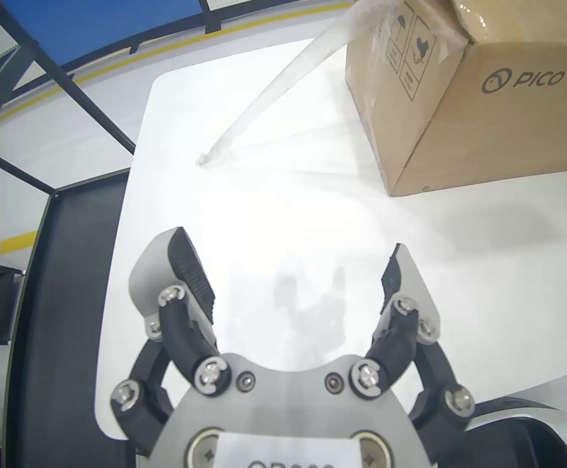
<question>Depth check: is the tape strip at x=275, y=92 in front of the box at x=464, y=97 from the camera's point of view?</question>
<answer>no</answer>
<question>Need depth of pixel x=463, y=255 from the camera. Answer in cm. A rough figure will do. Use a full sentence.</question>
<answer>Seen from the camera, pixel x=463, y=255 lies at a depth of 22 centimetres.</answer>
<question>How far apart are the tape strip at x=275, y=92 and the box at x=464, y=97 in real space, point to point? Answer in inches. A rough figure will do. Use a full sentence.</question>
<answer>The tape strip at x=275, y=92 and the box at x=464, y=97 sit about 7 inches from each other.</answer>
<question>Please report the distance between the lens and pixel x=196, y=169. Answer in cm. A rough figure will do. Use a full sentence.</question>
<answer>From the lens, pixel x=196, y=169 is about 31 centimetres away.</answer>
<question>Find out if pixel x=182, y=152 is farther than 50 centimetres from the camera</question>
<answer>no</answer>
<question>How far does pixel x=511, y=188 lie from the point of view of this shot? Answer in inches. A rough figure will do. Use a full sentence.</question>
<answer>Pixel x=511, y=188 has a depth from the camera of 9 inches.</answer>
